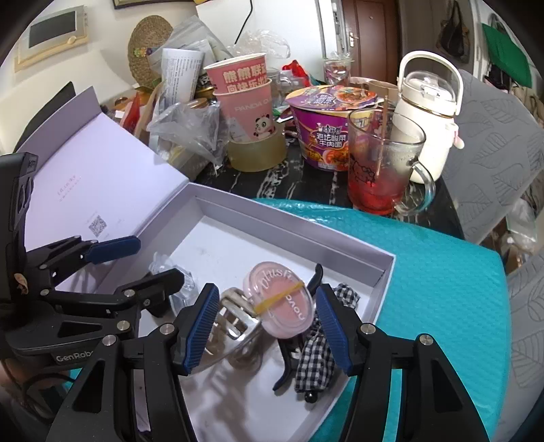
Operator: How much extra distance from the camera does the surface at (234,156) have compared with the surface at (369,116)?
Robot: 4.4 inches.
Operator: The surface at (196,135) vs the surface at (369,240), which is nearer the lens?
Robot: The surface at (369,240).
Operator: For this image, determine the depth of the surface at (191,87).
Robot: 12.3 inches.
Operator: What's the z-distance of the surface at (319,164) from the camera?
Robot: 11.5 inches.
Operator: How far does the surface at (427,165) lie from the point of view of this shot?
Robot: 8.6 inches.
